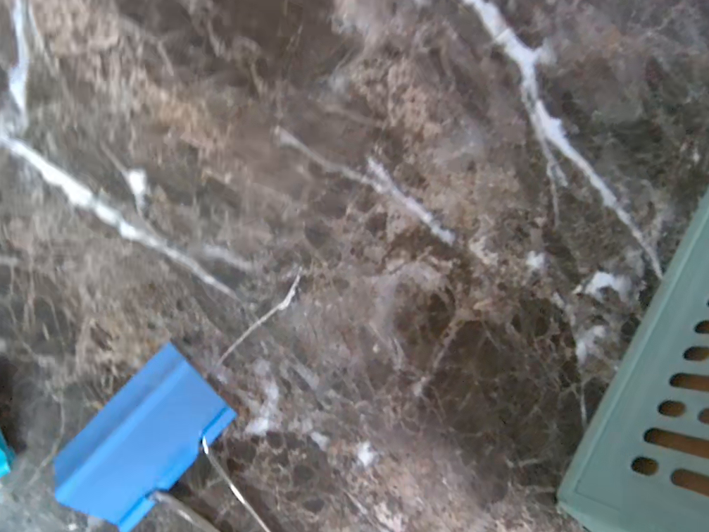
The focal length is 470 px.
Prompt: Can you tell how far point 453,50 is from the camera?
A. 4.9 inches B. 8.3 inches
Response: B

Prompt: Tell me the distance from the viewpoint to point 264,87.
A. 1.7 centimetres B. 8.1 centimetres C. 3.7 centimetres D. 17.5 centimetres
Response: D

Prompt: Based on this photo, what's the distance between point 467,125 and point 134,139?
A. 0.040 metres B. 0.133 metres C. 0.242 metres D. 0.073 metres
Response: B

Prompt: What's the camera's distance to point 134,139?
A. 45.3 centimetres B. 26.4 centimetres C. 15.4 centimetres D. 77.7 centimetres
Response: C

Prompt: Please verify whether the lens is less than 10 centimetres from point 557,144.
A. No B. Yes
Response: A

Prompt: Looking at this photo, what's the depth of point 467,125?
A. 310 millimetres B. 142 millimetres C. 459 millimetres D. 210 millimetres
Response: D

